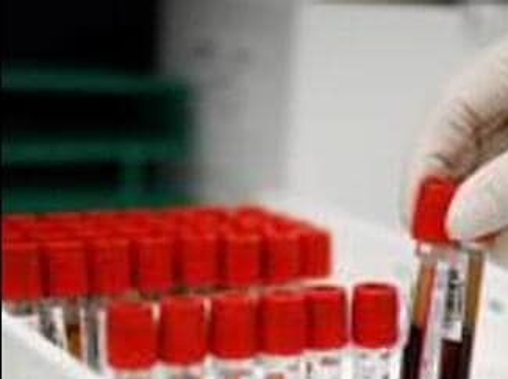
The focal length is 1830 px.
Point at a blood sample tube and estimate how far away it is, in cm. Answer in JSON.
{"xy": [424, 306], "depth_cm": 69.9}
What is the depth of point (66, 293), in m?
0.73
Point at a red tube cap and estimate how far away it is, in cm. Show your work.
Position in the image: (374, 314)
Edge pixels: (374, 283), (374, 347)
Span in pixels = 347 - 283 = 64 px
Real span ~ 2.4 cm
Distance from the camera = focal length * real span / span in pixels = 1830 * 2.4 / 64 = 68.6 cm
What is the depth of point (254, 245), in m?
0.77
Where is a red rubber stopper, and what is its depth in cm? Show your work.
Position in the image: (132, 336)
Edge pixels: (128, 301), (133, 368)
Span in pixels = sqrt((133 - 128)**2 + (368 - 301)**2) = 67 px
Real span ~ 2.4 cm
Distance from the camera = focal length * real span / span in pixels = 1830 * 2.4 / 67 = 65.6 cm
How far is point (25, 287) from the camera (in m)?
0.72
